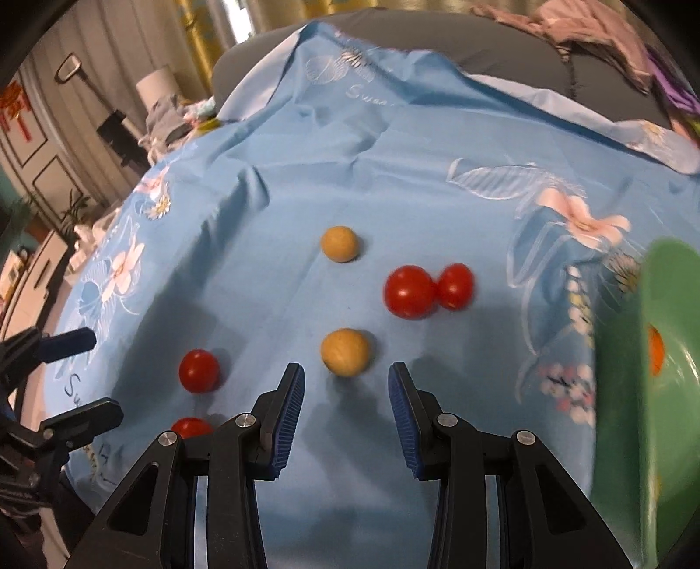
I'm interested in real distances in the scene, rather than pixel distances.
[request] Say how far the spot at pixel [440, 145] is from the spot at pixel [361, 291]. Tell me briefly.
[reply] Looks like 0.203 meters.
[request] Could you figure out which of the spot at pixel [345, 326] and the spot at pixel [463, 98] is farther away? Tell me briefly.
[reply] The spot at pixel [463, 98], by depth.
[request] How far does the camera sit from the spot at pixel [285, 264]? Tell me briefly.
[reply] Roughly 0.202 meters from the viewpoint.
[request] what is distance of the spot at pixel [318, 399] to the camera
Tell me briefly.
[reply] 0.143 meters, roughly.
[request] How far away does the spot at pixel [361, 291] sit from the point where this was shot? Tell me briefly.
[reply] About 0.177 meters.
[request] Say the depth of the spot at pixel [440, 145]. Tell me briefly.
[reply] Maybe 0.250 meters.
